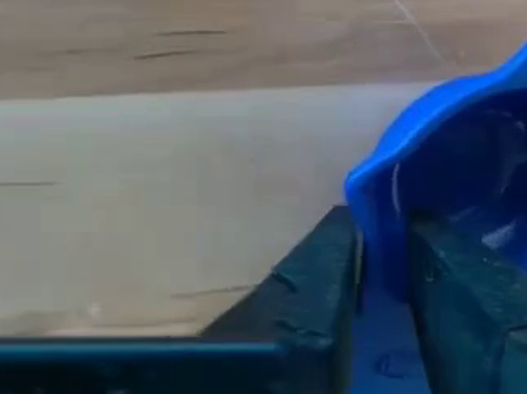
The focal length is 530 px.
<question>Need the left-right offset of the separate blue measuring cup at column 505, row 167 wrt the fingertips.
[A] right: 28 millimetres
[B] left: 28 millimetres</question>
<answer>A</answer>
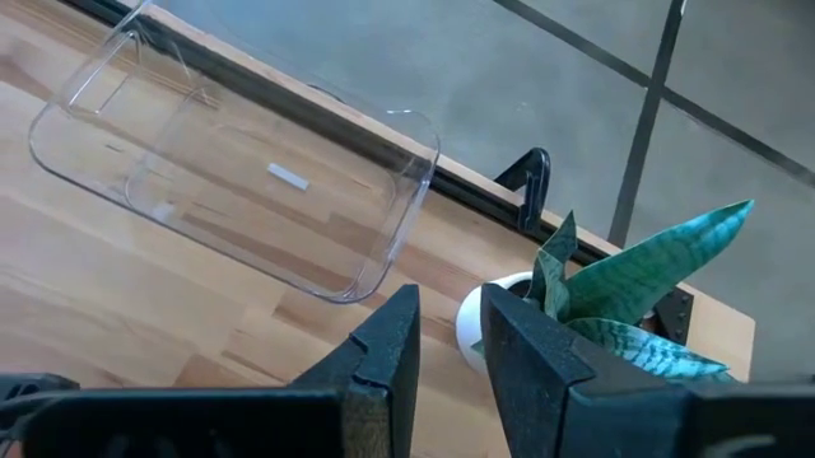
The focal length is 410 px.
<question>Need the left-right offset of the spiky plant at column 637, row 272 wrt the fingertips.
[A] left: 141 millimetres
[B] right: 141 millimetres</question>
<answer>B</answer>
